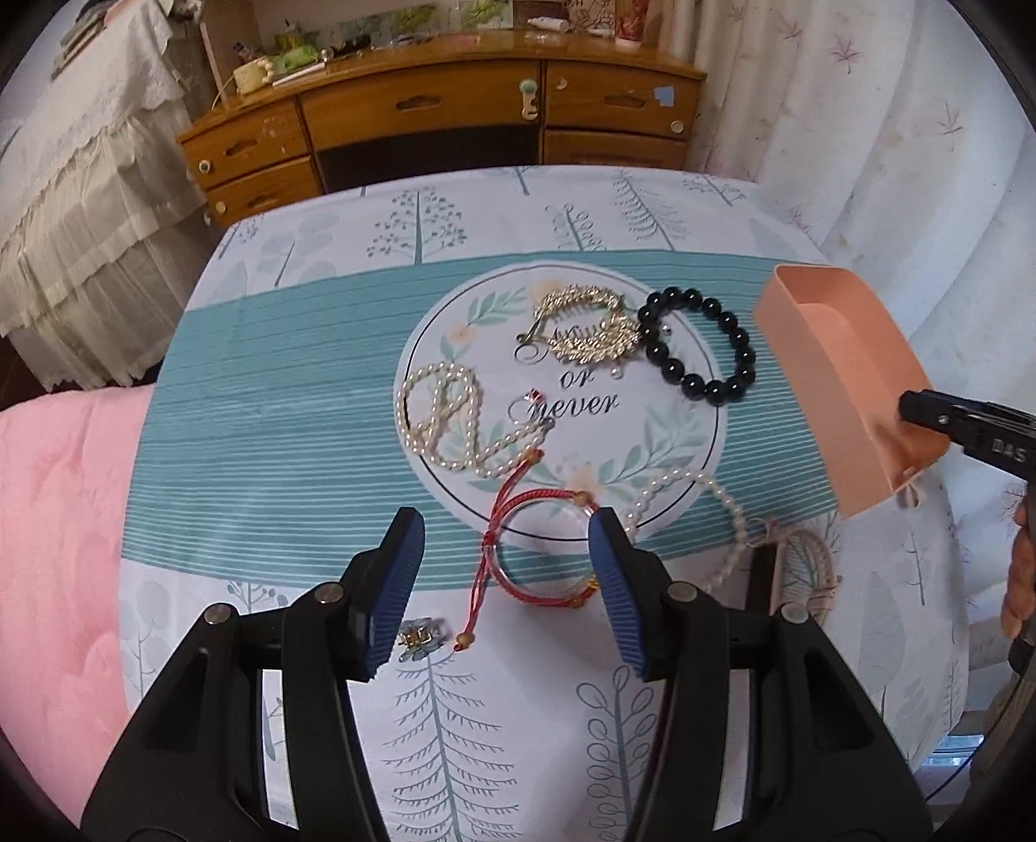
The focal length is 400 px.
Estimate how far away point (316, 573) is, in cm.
17.9
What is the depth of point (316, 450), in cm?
21.5
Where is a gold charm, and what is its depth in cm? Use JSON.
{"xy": [609, 340], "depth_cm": 23.4}
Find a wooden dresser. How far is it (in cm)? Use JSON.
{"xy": [444, 103], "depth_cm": 62.2}
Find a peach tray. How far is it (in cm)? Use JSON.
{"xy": [847, 361], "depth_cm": 23.9}
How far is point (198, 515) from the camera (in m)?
0.192
